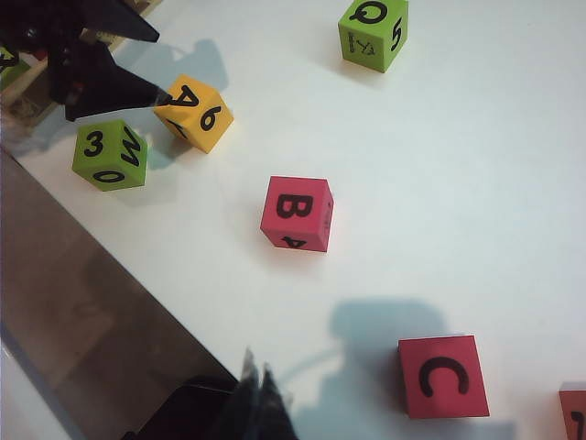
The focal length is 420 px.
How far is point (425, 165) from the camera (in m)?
0.395
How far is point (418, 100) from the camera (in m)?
0.423
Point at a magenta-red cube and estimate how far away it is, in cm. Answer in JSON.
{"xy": [296, 220], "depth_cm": 34.6}
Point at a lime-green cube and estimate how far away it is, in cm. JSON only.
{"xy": [373, 27], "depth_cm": 40.5}
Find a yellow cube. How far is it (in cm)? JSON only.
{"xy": [196, 116], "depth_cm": 40.9}
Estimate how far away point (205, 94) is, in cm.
41.6
